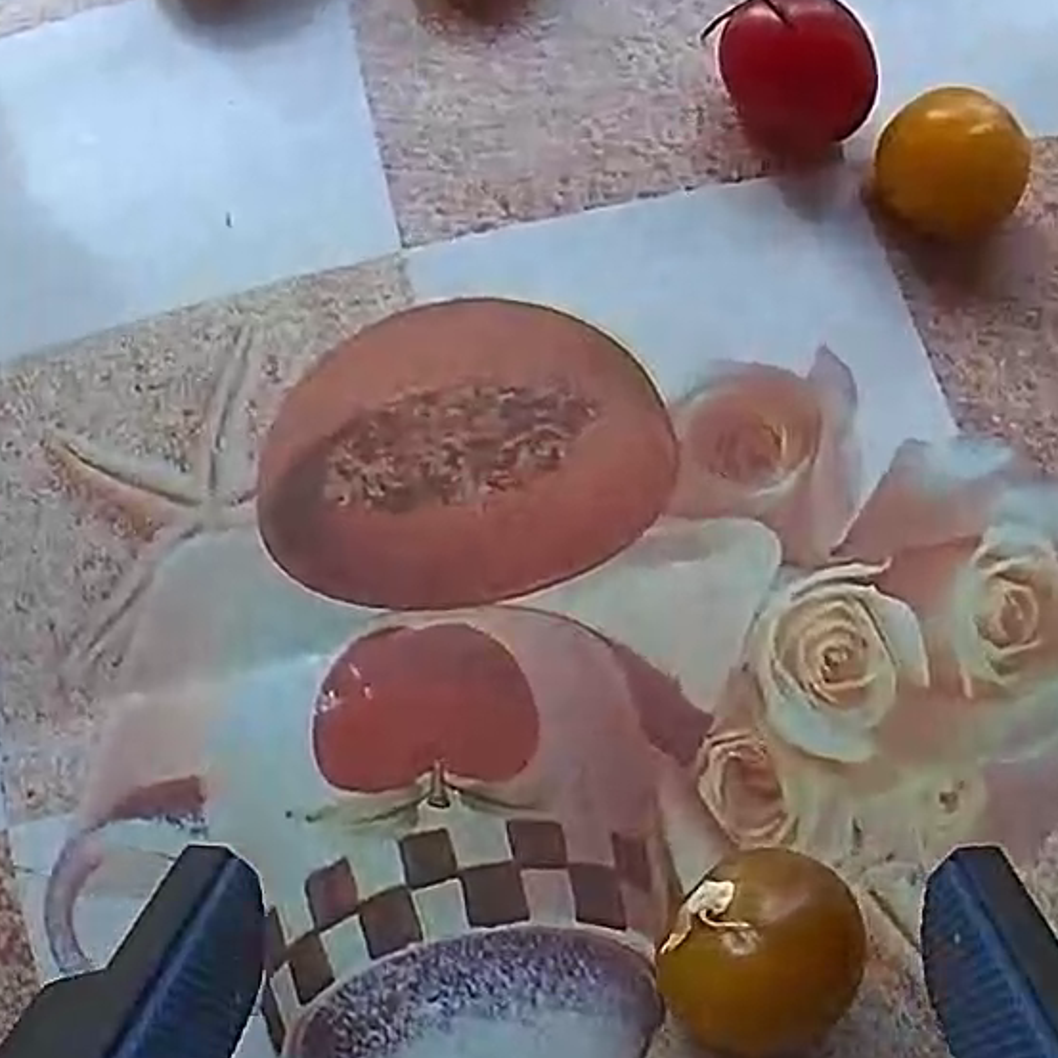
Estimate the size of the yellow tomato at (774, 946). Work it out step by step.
Real span ≈ 2.3 cm
Opposite edges: (687, 1034), (843, 878)
Span in pixels = sqrt((843 - 687)^2 + (1034 - 878)^2) = 221 px
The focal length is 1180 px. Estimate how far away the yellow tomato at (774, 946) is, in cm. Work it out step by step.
Depth = focal length * real span / span in pixels = 1180 * 2.3 / 221 = 12.3 cm
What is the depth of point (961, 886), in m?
0.105
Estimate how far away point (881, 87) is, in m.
0.169
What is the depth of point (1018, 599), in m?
0.146
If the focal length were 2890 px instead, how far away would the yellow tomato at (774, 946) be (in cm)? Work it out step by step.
Depth = focal length * real span / span in pixels = 2890 * 2.3 / 221 = 30.1 cm
